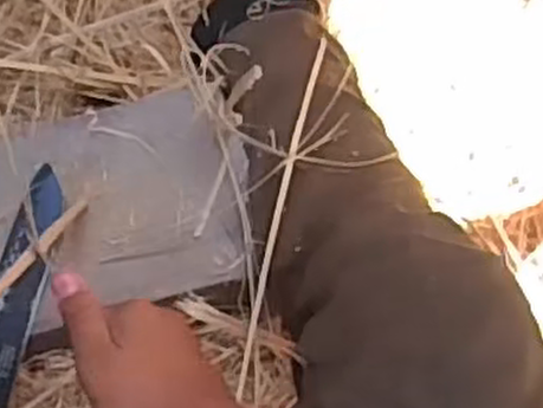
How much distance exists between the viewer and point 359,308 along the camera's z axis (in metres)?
0.52

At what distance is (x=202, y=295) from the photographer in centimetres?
68.3

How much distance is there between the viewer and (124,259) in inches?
27.11

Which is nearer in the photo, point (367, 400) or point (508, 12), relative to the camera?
point (367, 400)

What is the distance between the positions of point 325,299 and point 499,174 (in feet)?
1.22

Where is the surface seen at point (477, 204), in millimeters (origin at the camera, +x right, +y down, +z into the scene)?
(183, 1, 839)

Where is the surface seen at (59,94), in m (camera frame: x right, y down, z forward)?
(-0.188, -0.097, 0.811)

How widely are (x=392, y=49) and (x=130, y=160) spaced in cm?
30.7

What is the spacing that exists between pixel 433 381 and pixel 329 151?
0.23 metres

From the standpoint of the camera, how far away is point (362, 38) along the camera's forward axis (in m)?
0.90

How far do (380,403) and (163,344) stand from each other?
122 millimetres

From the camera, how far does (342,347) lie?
510 mm

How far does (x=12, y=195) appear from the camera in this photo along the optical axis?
700mm

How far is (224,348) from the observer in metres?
0.70

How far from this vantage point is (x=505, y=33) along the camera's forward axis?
90.4cm

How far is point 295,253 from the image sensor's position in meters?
0.61

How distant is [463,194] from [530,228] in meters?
0.07

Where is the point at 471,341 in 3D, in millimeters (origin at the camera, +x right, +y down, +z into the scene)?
(105, 72, 489)

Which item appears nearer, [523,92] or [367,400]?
[367,400]

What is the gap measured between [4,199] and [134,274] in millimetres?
123
